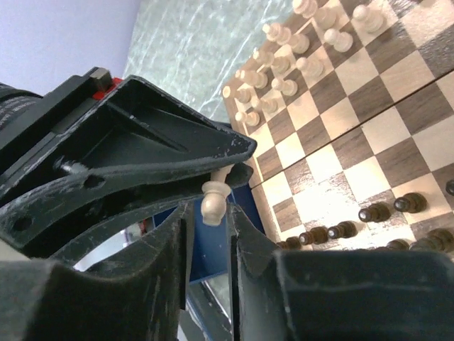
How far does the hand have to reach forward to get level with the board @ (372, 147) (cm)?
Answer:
9.6 centimeters in the pointing direction.
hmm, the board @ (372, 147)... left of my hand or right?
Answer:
Pretty sure it's right.
